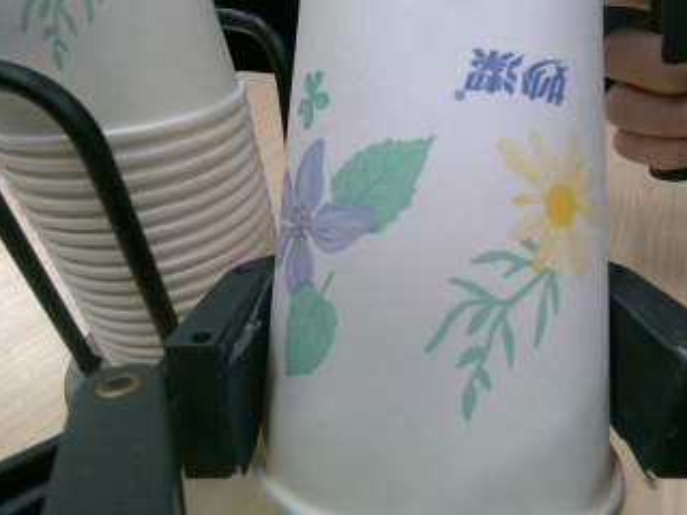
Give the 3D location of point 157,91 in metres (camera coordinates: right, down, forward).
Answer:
(-0.046, -0.041, 0.118)

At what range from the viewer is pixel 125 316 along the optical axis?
0.486ft

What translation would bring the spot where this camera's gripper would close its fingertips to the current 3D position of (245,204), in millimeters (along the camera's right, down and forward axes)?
(-49, -24, 38)

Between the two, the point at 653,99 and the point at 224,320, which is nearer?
the point at 224,320

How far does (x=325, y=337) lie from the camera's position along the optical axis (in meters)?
0.064

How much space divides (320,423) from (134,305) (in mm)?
100

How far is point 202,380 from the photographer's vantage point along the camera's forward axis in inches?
2.63

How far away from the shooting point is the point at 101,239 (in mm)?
131

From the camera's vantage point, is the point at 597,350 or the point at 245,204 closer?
the point at 597,350

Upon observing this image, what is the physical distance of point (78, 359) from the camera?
190 millimetres

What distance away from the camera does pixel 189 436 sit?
0.232ft

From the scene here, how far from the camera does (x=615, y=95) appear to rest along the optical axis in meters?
0.187

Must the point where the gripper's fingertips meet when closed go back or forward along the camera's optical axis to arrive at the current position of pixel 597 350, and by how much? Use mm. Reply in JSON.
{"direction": "back", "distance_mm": 50}

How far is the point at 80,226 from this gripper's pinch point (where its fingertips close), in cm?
9.1

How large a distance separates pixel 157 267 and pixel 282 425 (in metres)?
0.082

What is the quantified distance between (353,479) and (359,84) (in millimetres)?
53

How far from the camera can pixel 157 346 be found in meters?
0.154

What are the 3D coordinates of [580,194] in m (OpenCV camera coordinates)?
(0.032, -0.009, 0.061)

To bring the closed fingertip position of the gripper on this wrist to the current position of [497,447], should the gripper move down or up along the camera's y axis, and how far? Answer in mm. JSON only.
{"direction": "down", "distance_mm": 17}

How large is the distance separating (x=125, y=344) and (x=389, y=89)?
134mm

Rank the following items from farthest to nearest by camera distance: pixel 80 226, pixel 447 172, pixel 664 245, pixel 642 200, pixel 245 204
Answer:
1. pixel 642 200
2. pixel 664 245
3. pixel 245 204
4. pixel 80 226
5. pixel 447 172

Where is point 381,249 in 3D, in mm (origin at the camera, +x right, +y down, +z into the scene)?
(5, -1, 58)

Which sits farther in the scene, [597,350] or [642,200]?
[642,200]

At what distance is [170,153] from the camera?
0.124 metres

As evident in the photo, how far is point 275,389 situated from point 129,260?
0.067 metres

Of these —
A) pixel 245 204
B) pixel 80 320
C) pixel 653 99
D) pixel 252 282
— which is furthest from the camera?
pixel 80 320

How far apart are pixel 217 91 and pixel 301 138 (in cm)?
7.7
